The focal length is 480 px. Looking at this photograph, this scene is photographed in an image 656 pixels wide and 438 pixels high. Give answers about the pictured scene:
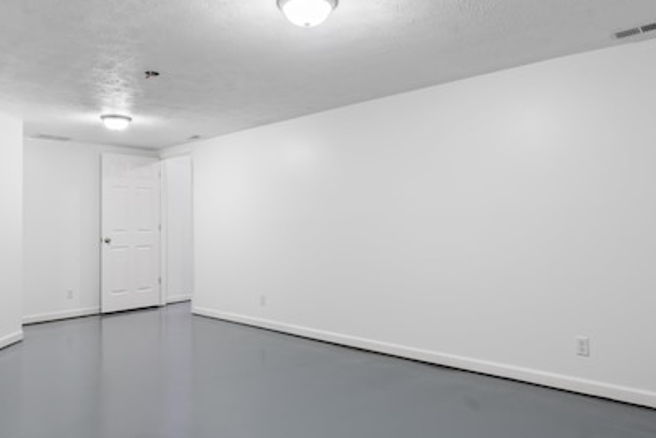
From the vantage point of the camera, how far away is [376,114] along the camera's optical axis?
4.65 meters

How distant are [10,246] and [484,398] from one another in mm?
4633

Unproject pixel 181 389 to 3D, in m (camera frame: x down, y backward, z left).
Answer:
(1.25, -3.37, 1.07)

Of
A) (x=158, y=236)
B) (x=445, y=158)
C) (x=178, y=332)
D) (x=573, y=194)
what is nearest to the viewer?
(x=573, y=194)

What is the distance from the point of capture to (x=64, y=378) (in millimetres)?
3585

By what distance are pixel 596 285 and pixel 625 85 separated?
1.35 metres

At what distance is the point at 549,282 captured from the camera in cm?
361

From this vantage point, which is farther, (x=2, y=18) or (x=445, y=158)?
(x=445, y=158)

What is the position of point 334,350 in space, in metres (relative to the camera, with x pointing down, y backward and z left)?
(1.29, -4.59, -0.06)

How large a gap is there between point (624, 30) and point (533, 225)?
1.37 meters

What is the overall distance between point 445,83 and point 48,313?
17.7 ft

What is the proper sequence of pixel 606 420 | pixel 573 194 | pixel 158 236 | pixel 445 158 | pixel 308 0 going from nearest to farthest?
pixel 308 0 → pixel 606 420 → pixel 573 194 → pixel 445 158 → pixel 158 236

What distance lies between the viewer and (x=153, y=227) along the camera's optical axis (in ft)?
22.9

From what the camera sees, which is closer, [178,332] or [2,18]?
[2,18]

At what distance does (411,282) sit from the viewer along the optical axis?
433 centimetres

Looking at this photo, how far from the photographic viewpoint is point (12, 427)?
2.67 m

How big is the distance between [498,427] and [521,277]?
1.29m

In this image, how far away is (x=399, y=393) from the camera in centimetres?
341

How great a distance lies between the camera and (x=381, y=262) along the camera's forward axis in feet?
14.9

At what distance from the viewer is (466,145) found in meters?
4.06

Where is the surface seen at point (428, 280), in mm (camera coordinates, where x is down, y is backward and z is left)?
(548, -4217, -872)

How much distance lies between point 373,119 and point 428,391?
8.28 ft

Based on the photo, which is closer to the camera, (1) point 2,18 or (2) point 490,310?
(1) point 2,18
